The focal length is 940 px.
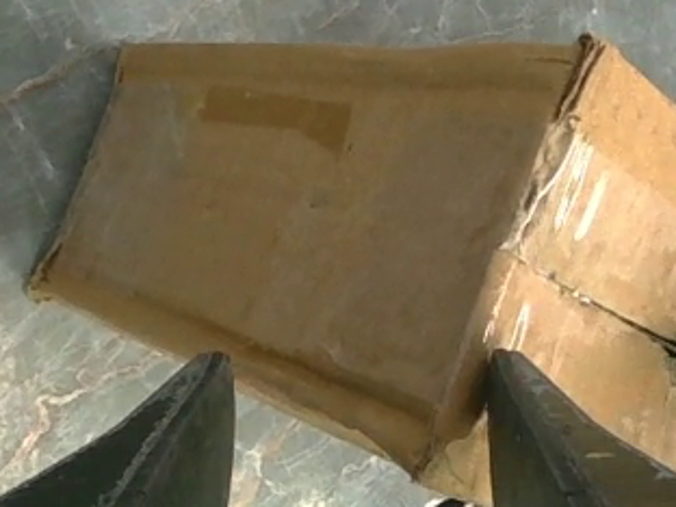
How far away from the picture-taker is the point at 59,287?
0.254 meters

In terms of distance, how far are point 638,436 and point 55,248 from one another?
0.166 meters

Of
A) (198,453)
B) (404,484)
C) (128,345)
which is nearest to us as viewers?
(198,453)

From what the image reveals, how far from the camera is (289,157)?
19.2cm

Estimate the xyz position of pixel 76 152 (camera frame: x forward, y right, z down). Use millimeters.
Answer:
(270, -74, -29)

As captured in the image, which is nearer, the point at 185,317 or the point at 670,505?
the point at 670,505

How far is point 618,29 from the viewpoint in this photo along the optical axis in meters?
0.423

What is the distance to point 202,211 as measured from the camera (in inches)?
8.31

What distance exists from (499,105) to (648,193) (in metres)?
0.033

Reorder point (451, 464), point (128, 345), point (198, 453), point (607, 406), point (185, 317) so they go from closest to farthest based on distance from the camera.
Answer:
point (198, 453)
point (451, 464)
point (607, 406)
point (185, 317)
point (128, 345)

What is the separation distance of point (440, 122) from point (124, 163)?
11.3 centimetres

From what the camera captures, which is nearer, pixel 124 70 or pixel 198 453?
pixel 198 453

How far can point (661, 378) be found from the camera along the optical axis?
6.97 inches

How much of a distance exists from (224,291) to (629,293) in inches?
3.17

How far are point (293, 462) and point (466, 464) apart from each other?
0.669 feet

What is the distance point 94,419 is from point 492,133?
18.4 centimetres

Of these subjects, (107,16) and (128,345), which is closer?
(107,16)

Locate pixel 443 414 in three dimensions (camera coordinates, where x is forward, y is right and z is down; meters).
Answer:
(0.143, 0.016, 0.025)

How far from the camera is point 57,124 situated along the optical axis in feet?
0.870

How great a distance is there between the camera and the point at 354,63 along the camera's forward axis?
18.6 centimetres

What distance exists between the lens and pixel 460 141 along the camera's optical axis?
15.7 centimetres

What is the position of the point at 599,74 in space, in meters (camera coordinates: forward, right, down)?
(0.147, 0.041, -0.028)

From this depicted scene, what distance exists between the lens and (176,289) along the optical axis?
208 mm
